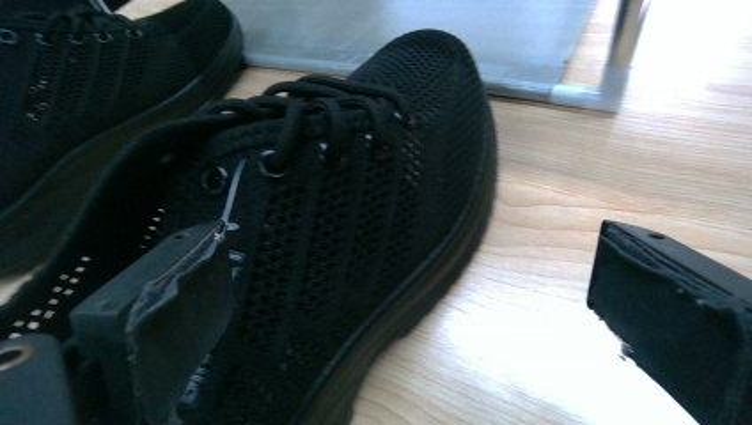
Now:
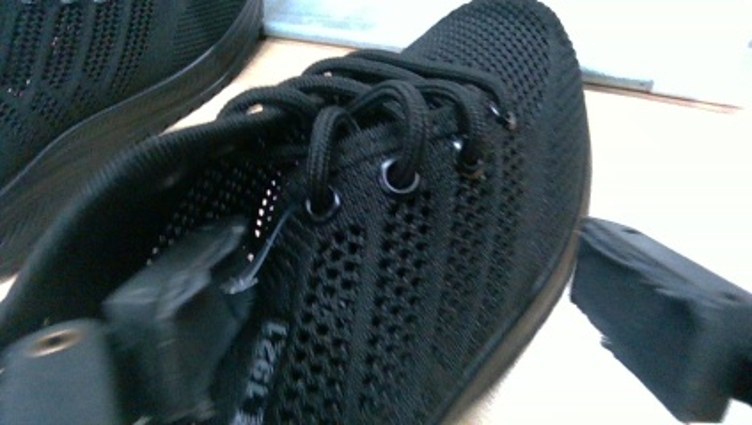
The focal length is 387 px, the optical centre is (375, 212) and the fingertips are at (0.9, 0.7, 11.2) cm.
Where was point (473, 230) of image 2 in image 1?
[379, 196]
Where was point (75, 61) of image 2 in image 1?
[83, 90]
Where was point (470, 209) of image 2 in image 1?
[377, 181]
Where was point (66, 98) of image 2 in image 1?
[75, 121]
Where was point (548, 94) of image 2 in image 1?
[449, 103]
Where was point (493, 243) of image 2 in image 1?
[396, 206]
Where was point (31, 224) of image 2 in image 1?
[48, 225]
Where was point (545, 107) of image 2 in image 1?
[444, 112]
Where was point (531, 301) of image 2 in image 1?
[438, 256]
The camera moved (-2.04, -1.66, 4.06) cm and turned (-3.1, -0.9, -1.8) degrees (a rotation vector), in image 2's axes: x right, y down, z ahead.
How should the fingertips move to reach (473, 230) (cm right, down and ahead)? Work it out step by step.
In image 1: (379, 196)
Lens distortion: small
Without the rotation = (379, 196) rotated by (3.1, 0.9, 1.8) degrees = (386, 175)
Shift in x = 386 − 473 = -87 px
Pixels from centre = 386 − 375 = 11 px
Depth = (focal length × move right − pixels from centre × move ahead) ÷ shift = (387 × (-2.04) − 11 × 4.06) ÷ (-87) = (-789.48 − 44.66) ÷ (-87) = -834.14 ÷ (-87) = 9.6 cm
Right of the camera = (x − centre x) × depth ÷ focal length = (473 − 375) × 9.6 ÷ 387 = 2.4 cm
Down from the camera = (y − centre y) × depth ÷ focal length = (230 − 212) × 9.6 ÷ 387 = 0.4 cm
Offset = (right, down, depth) − fingertips = (2.4, 0.4, 9.6) − (0.9, 0.7, 11.2) = (1.5, -0.3, -1.6) cm
Is that point where the fingertips would close? yes
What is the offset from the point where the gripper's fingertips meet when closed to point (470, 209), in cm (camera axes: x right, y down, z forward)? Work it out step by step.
In image 1: (377, 181)
Lens distortion: small
Without the rotation = (377, 181) rotated by (3.1, 0.9, 1.8) degrees = (384, 160)
Shift in x = 384 − 470 = -86 px
Pixels from centre = 384 − 375 = 9 px
Depth = (focal length × move right − pixels from centre × move ahead) ÷ shift = (387 × (-2.04) − 9 × 4.06) ÷ (-86) = (-789.48 − 36.54) ÷ (-86) = -826.02 ÷ (-86) = 9.6 cm
Right of the camera = (x − centre x) × depth ÷ focal length = (470 − 375) × 9.6 ÷ 387 = 2.4 cm
Down from the camera = (y − centre y) × depth ÷ focal length = (209 − 212) × 9.6 ÷ 387 = -0.1 cm
Offset = (right, down, depth) − fingertips = (2.4, -0.1, 9.6) − (0.9, 0.7, 11.2) = (1.5, -0.8, -1.6) cm
Is that point where the fingertips would close? maybe
